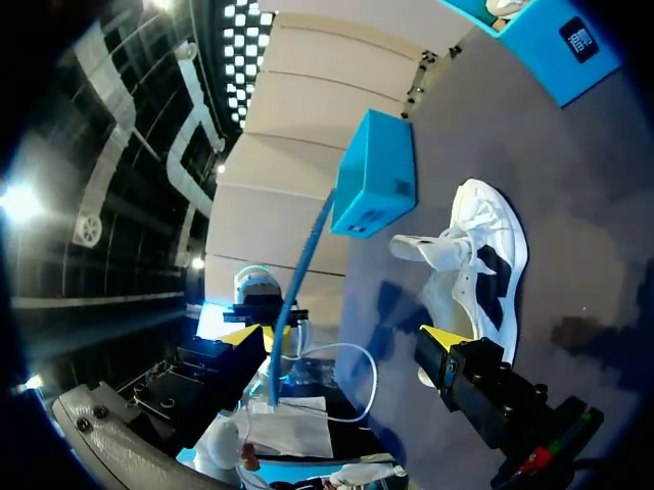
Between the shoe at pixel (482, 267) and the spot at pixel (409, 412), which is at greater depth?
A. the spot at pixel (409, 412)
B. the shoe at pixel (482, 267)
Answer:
A
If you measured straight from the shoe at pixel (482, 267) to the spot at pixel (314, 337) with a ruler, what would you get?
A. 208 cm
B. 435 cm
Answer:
A
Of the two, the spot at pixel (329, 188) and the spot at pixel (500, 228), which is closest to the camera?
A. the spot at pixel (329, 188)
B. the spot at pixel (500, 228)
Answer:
B
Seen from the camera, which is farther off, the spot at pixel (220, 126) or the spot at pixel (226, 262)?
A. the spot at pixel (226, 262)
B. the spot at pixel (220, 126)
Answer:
B
